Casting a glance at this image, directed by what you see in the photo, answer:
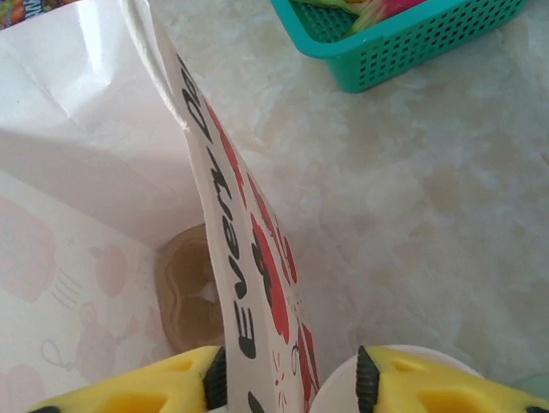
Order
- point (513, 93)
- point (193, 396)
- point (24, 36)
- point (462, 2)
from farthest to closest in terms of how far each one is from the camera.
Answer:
point (513, 93)
point (462, 2)
point (24, 36)
point (193, 396)

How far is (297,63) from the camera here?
1.470ft

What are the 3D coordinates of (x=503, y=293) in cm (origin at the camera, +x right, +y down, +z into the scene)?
(18.2, 6.9, 30.3)

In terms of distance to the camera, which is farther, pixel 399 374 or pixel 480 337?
pixel 480 337

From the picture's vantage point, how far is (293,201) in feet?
1.261

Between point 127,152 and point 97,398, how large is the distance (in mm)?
190

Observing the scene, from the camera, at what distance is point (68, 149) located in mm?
222

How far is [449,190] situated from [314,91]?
0.176m

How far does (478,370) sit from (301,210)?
0.198 meters

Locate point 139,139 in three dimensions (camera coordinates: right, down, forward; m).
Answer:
(-0.077, -0.038, 0.230)

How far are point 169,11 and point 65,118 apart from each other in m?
0.408

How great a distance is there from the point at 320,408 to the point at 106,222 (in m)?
0.209

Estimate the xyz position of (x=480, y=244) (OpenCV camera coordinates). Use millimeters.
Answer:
(173, 32, 322)

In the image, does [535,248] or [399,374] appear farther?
[535,248]

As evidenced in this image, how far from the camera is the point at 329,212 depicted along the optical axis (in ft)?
1.213

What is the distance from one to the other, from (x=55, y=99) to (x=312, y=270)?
23.8 centimetres

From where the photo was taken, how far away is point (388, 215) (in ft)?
1.157

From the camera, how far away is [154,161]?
25.2 centimetres

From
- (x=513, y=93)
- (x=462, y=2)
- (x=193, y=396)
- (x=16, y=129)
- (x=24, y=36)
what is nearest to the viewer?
(x=193, y=396)

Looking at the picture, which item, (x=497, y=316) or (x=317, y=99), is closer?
(x=497, y=316)

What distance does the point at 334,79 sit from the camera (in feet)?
1.307

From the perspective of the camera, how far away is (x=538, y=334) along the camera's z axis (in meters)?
0.286

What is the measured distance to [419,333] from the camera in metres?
0.309
